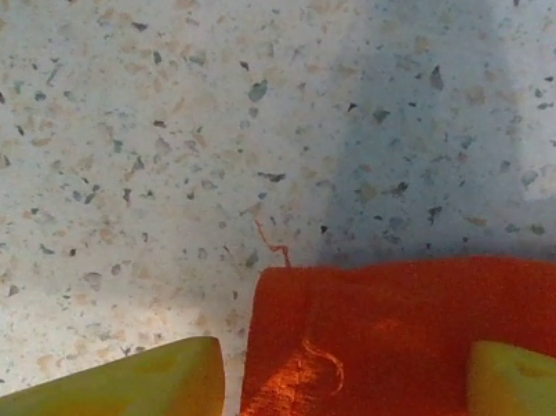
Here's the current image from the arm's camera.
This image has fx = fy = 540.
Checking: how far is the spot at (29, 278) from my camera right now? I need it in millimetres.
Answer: 115 millimetres
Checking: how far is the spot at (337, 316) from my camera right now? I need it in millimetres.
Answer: 97 millimetres
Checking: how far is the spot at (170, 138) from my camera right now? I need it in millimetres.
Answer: 106 millimetres
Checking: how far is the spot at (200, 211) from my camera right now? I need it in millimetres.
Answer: 108 millimetres
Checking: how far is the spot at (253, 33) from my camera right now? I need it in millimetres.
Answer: 100 millimetres
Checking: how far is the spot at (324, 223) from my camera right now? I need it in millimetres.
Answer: 105 millimetres
